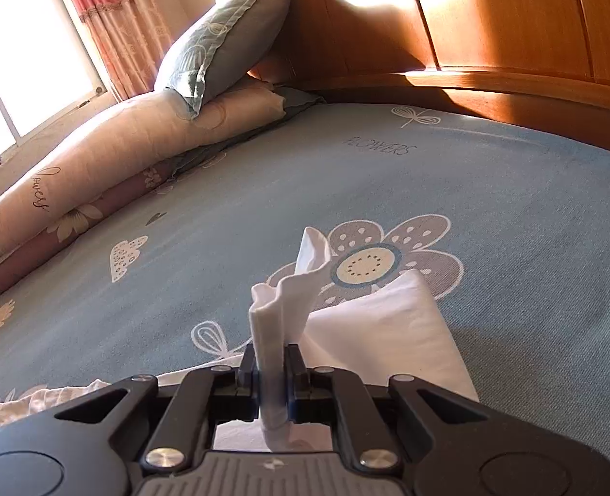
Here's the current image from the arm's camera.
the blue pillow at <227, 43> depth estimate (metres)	0.663
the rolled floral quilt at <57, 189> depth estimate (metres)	0.637
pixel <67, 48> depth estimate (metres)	1.727
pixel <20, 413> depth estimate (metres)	0.258
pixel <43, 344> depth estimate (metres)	0.358
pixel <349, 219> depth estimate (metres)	0.349
